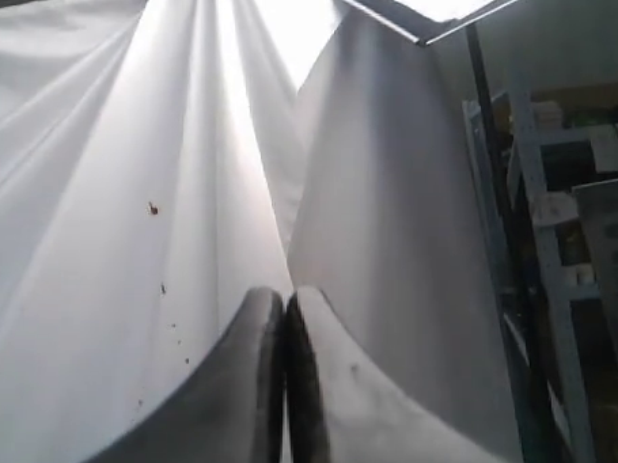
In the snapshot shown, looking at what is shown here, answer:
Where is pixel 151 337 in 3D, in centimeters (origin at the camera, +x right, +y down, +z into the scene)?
(-20.8, 14.0, 88.7)

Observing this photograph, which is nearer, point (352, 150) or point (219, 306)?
point (219, 306)

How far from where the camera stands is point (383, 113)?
1012mm

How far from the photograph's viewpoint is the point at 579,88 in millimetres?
2914

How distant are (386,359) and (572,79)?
8.926ft

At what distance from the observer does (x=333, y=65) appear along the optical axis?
1019 millimetres

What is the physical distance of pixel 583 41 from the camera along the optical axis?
3.233 metres

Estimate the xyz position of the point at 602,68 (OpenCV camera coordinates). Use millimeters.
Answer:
(1380, -772, 3217)

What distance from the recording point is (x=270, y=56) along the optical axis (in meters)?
0.993

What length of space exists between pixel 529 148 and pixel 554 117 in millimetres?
177

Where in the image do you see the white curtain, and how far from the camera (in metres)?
[44,230], 0.927 metres

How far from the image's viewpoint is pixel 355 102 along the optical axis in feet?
3.302

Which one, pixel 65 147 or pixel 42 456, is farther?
pixel 65 147

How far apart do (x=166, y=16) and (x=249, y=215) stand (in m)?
0.375

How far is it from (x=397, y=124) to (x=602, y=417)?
227.1 centimetres

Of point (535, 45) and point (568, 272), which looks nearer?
point (568, 272)

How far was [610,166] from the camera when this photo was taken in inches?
103.91

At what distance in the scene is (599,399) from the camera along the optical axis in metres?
2.881
